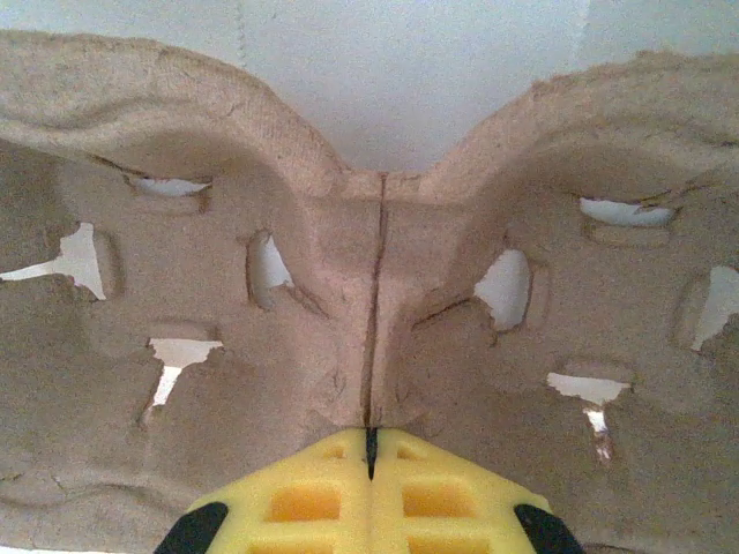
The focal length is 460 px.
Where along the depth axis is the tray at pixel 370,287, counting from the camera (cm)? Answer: around 8.3 cm
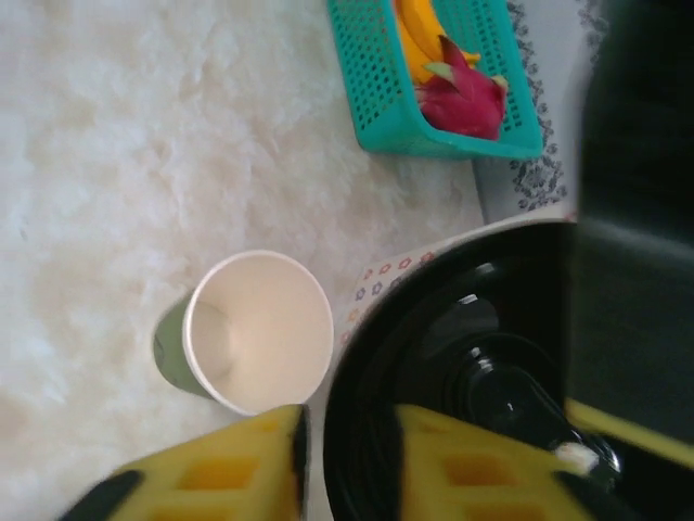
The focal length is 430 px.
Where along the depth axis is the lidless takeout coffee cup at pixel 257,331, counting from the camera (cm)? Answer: around 31.6 cm
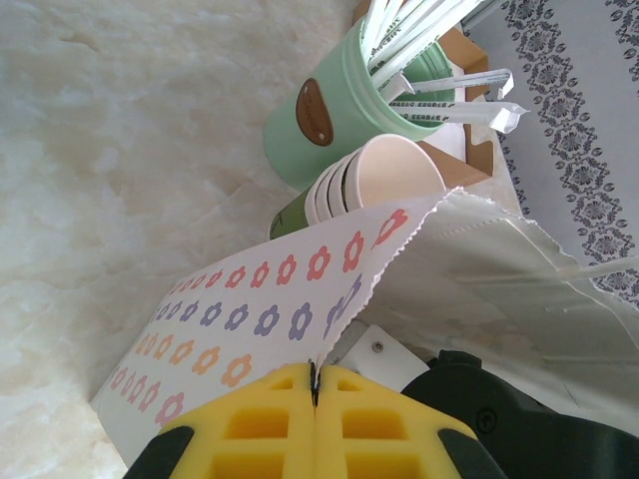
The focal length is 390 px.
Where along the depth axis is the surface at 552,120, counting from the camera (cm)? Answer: around 65.8 cm
